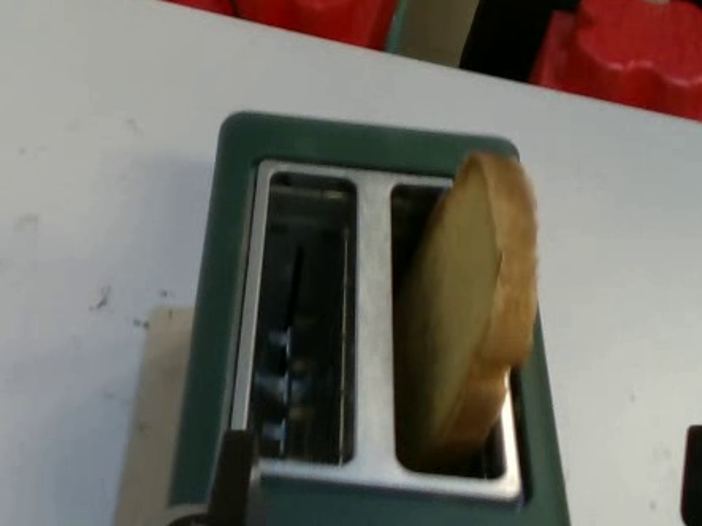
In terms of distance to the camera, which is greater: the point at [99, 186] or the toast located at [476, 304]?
point at [99, 186]
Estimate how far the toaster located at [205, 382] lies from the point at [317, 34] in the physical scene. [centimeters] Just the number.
59.2
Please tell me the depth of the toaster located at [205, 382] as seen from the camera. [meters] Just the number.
0.316
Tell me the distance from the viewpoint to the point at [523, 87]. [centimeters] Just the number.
70.0
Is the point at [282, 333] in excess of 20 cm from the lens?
yes
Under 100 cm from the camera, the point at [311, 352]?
yes
